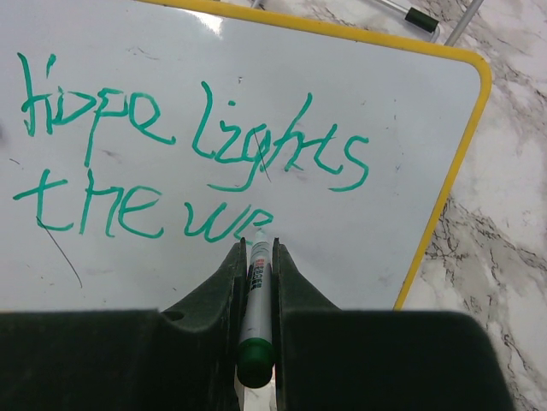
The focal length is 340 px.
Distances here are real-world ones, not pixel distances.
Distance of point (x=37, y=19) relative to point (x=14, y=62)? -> 24 millimeters
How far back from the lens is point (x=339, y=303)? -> 235 millimeters
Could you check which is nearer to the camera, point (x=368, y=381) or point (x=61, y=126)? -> Point (x=368, y=381)
